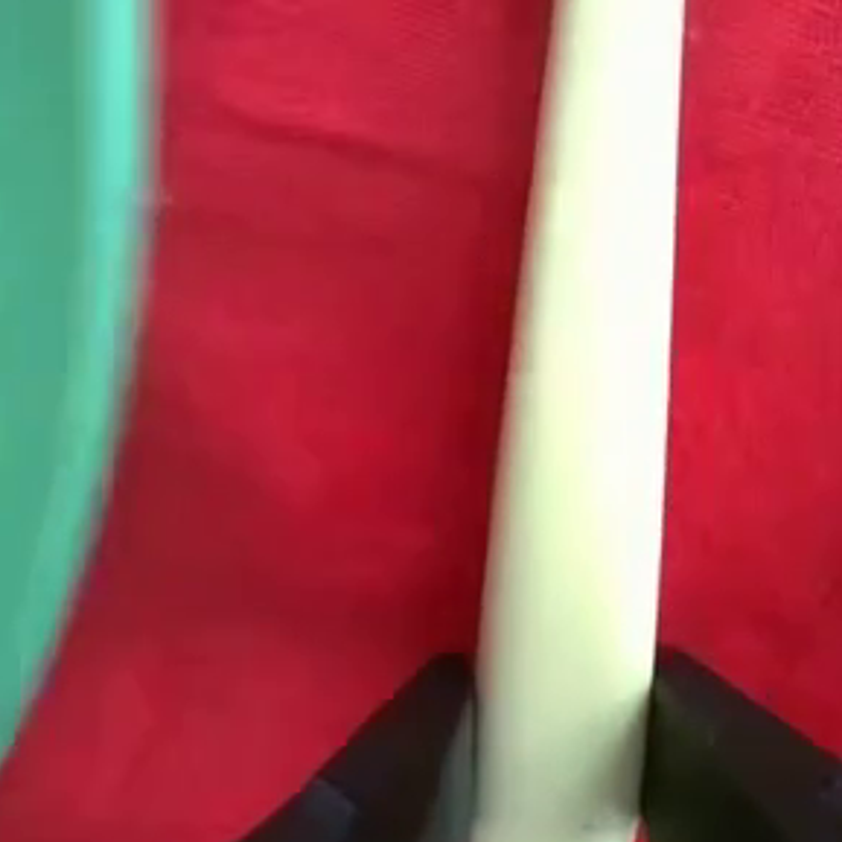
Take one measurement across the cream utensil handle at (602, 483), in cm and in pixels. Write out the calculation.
True span ~ 1.7 cm
Edges: (496, 478), (662, 487)
Span in the image = sqrt((662 - 496)**2 + (487 - 478)**2) = 166 px
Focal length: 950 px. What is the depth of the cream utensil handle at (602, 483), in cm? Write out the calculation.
Distance = focal length * true span / span in the image = 950 * 1.7 / 166 = 9.7 cm
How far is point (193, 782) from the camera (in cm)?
12.9
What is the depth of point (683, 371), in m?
0.103
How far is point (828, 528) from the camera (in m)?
0.110
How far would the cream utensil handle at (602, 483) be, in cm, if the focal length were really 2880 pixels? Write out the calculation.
Distance = focal length * true span / span in the image = 2880 * 1.7 / 166 = 29.5 cm
